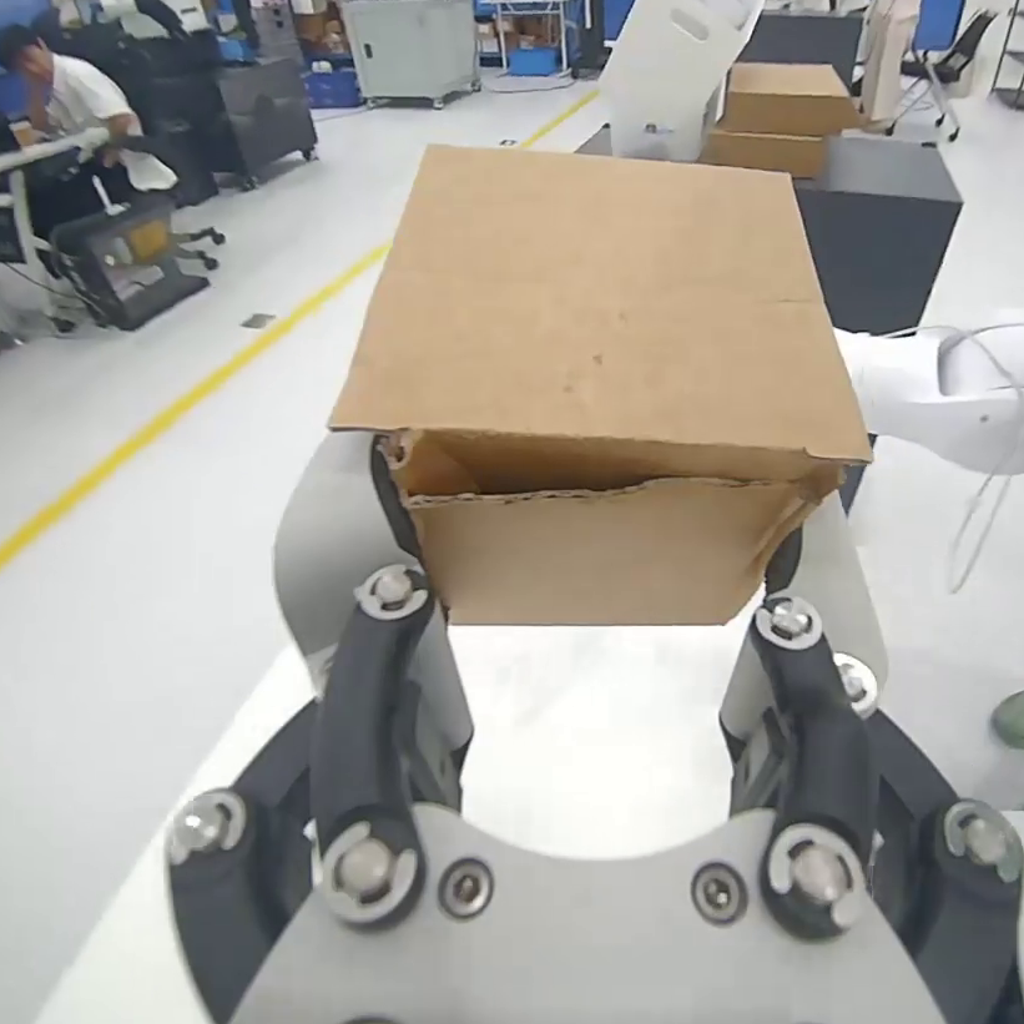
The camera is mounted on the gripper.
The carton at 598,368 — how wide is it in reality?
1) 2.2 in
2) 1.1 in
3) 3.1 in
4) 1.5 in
3
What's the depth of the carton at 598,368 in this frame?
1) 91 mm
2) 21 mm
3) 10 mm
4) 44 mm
1
